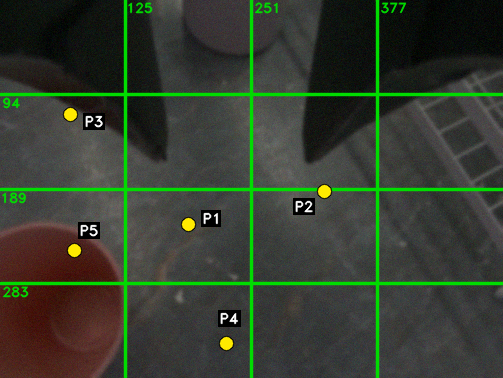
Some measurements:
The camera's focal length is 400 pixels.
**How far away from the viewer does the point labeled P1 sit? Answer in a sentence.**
From where the picture was taken, the point labeled P1 is about 13.5 inches away.

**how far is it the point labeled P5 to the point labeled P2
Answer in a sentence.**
The point labeled P2 lies at a distance from the point labeled P5 of about 8.9 inches.

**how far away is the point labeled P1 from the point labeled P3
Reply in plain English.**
Straight-line distance, the point labeled P3 to the point labeled P1: 5.8 inches.

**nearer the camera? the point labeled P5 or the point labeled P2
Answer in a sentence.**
Between the point labeled P2 and the point labeled P5, the nearer to the camera turns out to be the point labeled P5.

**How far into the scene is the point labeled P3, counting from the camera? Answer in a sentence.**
Looking through the camera, the point labeled P3 is about 13.8 inches away.

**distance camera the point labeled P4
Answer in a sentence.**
The depth at the point labeled P4 is 12.6 inches.

